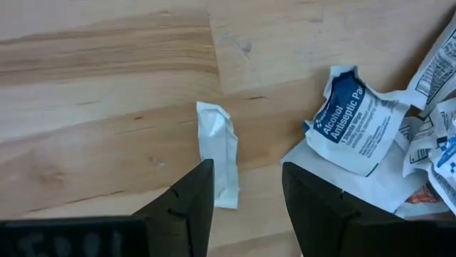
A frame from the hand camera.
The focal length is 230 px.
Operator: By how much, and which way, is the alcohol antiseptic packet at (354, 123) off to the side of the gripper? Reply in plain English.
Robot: From here, 5.3 centimetres to the right.
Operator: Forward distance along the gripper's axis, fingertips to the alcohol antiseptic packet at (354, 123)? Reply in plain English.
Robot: Something like 1.4 centimetres.
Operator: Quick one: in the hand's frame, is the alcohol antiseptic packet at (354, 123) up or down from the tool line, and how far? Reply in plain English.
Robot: Shift 1.9 centimetres up to line up.
